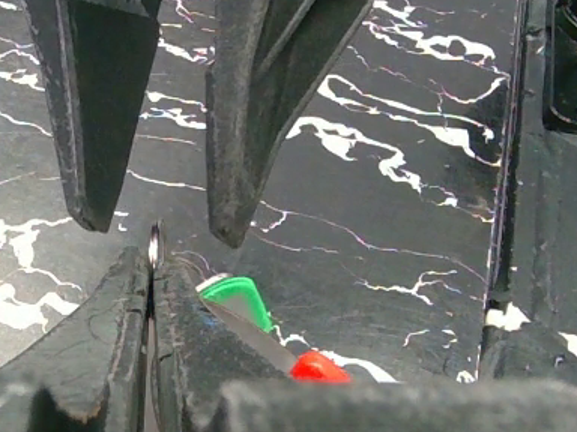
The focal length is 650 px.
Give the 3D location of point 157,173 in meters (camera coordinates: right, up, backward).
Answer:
(-0.063, 0.020, -0.305)

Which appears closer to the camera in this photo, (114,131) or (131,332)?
(131,332)

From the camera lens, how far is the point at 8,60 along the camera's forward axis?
335mm

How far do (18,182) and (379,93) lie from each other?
19.8cm

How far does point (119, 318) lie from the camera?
97mm

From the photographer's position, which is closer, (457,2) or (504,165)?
(504,165)

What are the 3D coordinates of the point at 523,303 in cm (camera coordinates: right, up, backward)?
(9.8, -3.7, -30.2)

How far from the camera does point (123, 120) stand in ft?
0.530

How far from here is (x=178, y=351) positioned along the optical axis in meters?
0.086

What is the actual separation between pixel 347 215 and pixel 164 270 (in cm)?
19.1

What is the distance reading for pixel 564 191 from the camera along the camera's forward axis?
348 millimetres

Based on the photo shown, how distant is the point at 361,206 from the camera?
0.315 metres

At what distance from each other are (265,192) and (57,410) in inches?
10.70

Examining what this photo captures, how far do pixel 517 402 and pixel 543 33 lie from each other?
1.421ft

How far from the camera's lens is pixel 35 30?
0.441 ft

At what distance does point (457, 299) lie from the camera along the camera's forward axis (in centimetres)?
29.3

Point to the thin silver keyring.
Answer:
(154, 240)

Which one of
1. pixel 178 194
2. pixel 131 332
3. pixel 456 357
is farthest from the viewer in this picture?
pixel 178 194
